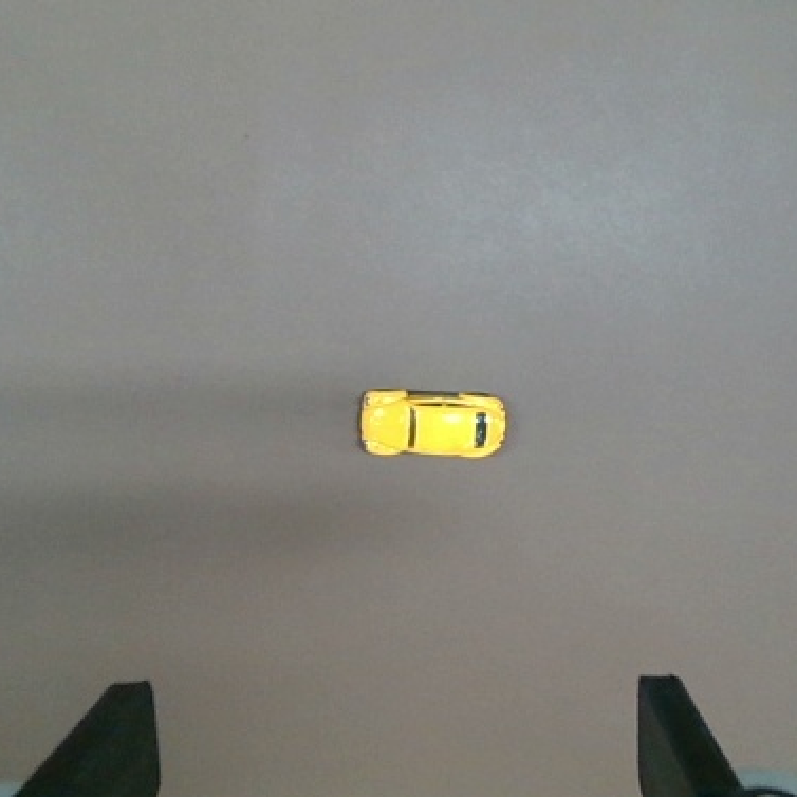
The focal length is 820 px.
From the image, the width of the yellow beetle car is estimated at 43 mm.
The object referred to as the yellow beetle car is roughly 105 mm long.
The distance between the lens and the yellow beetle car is 594 mm.
